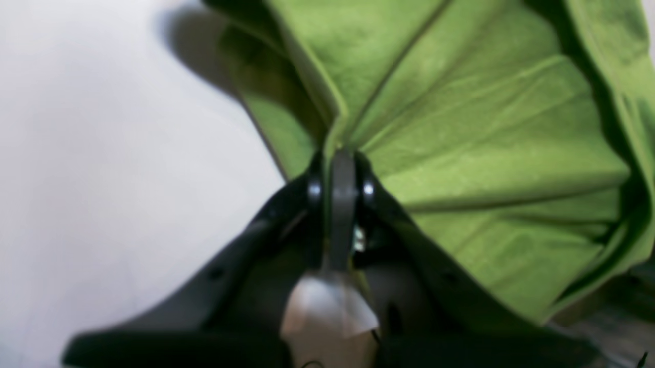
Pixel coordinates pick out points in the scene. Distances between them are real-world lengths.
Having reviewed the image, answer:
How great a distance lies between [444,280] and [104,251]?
113 mm

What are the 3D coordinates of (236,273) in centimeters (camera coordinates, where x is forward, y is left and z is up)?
(6.2, 2.1, -1.9)

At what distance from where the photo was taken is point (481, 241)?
0.149 meters

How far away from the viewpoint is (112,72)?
93 mm

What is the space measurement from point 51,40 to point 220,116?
0.178 ft

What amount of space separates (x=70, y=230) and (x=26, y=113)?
40mm

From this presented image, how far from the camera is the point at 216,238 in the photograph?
111 mm

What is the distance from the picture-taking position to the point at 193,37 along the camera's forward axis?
10.0 cm

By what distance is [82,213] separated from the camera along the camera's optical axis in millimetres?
95

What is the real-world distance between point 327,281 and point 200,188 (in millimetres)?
70

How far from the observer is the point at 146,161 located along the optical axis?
0.328 ft

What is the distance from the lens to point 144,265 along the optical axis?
0.104m

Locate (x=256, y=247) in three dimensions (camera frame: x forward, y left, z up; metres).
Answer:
(0.070, 0.019, -0.015)

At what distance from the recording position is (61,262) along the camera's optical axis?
0.095m

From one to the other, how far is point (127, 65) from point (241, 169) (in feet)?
0.169

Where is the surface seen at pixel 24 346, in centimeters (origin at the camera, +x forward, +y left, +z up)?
(9.4, 10.8, -5.6)

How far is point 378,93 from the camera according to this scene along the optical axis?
0.115m

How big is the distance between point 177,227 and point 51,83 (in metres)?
0.061
